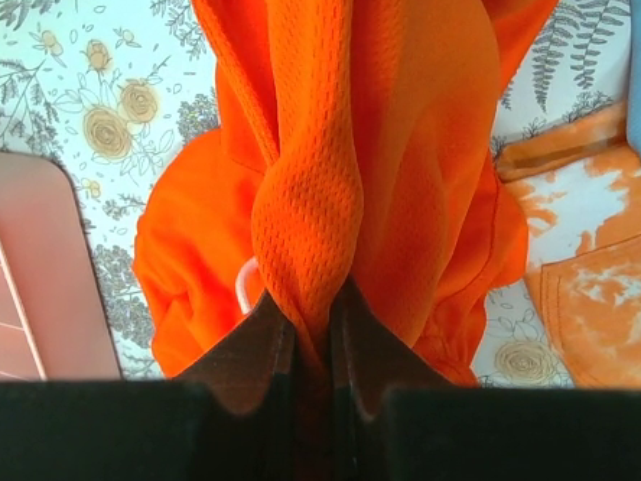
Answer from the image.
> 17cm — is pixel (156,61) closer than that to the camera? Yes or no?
No
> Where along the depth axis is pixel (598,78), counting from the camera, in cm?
Around 27.5cm
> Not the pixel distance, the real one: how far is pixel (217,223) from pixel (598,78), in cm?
Around 22.8cm
